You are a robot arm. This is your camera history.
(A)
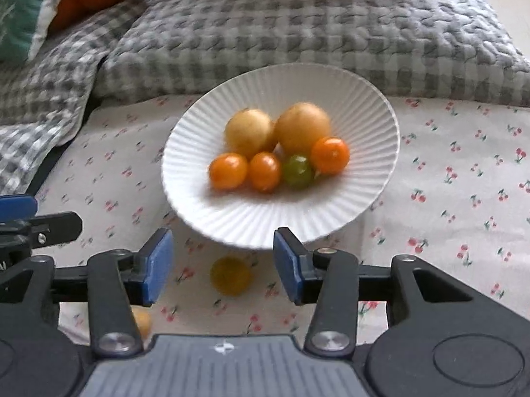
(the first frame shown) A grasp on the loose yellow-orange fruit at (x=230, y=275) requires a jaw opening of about 3.4 cm.
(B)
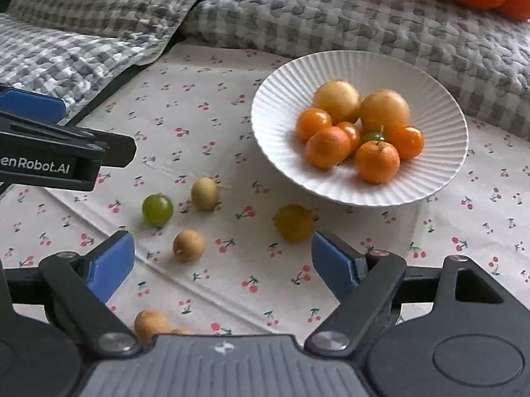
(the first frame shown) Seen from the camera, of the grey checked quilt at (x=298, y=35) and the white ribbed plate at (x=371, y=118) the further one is the grey checked quilt.
